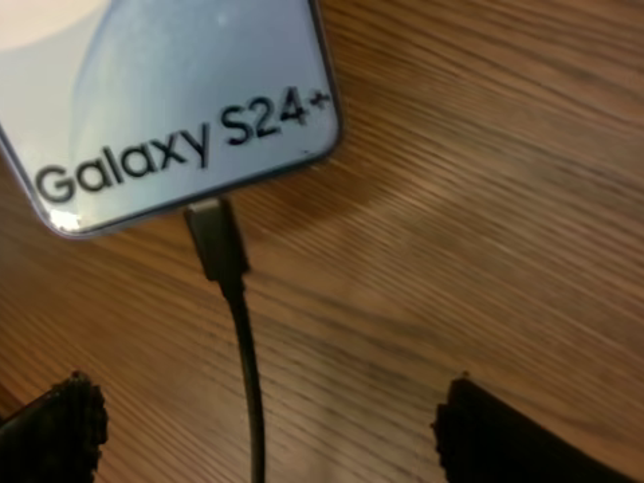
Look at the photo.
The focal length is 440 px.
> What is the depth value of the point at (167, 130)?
92 mm.
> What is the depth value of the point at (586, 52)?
184 mm.
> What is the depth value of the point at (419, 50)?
201 mm.
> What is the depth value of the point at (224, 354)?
231 mm.
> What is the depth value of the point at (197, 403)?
236 mm.
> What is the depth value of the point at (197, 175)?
96 mm.
